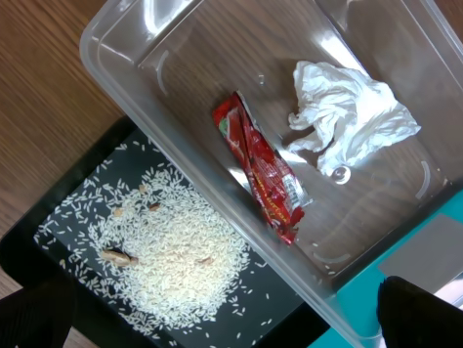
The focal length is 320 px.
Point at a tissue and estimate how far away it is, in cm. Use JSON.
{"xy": [344, 111], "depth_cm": 24.4}
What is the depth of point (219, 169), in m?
0.30
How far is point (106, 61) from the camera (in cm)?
21.2
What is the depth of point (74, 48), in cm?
27.5
